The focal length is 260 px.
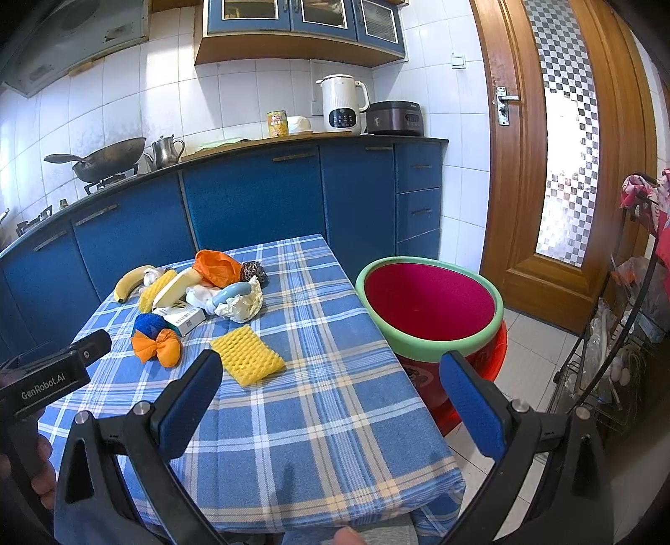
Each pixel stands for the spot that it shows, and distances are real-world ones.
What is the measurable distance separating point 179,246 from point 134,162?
44.0cm

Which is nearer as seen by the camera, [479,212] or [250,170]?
[250,170]

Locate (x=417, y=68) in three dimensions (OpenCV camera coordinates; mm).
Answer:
(475, -1183, 1044)

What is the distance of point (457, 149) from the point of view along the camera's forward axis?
1.114m

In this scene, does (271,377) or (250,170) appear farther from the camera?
(250,170)

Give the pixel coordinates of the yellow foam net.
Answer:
(247, 354)

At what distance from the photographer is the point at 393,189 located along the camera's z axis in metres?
1.079

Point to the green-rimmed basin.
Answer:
(431, 340)

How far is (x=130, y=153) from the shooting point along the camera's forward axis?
60.9 cm

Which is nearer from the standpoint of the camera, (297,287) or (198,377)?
(198,377)

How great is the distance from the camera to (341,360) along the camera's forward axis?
0.865 feet

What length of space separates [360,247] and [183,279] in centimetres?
84.5

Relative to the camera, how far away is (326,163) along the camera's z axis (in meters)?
0.852

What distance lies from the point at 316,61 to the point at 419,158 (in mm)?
832

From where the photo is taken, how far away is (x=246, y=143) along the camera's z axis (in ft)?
2.193

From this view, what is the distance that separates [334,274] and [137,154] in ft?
2.890

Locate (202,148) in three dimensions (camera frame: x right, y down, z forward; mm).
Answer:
(-591, -579, 941)

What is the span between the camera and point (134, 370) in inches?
9.77

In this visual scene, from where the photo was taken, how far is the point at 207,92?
0.883 m
